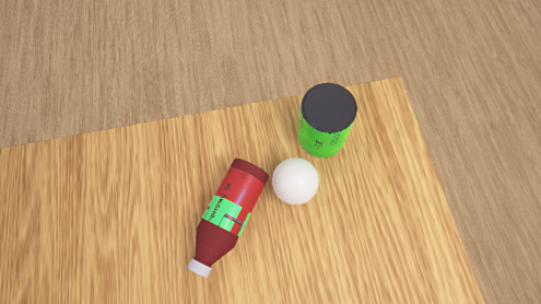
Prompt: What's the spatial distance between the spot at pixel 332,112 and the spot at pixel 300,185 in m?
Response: 0.11 m

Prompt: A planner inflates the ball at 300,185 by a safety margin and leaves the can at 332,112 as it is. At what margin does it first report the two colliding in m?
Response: 0.02 m

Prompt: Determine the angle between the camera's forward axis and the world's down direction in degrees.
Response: 19°

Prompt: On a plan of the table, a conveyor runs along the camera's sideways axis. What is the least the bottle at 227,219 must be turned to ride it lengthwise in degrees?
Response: 64°

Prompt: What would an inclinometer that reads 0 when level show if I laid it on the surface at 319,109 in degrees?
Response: 0°

